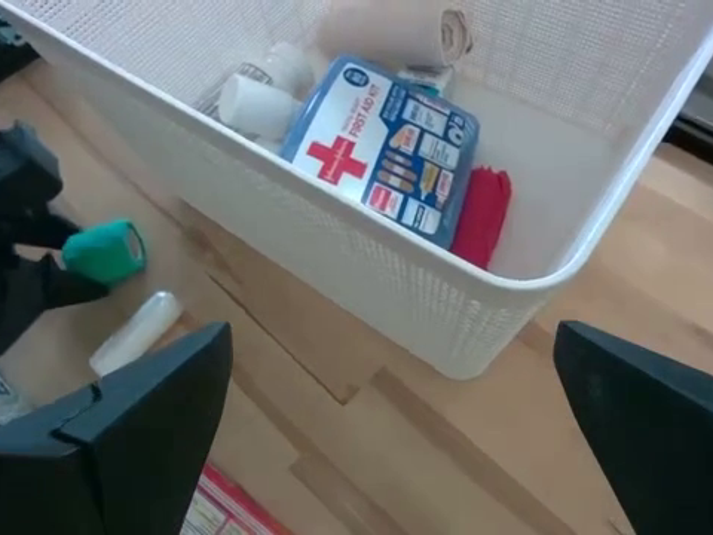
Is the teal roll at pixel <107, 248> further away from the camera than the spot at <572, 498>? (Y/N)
Y

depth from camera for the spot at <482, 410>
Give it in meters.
about 0.340 m

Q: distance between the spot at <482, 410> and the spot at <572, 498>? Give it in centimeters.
about 7.7 cm

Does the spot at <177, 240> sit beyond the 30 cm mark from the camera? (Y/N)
Y

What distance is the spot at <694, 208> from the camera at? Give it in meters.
about 0.395 m

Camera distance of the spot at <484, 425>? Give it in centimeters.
about 33.5 cm

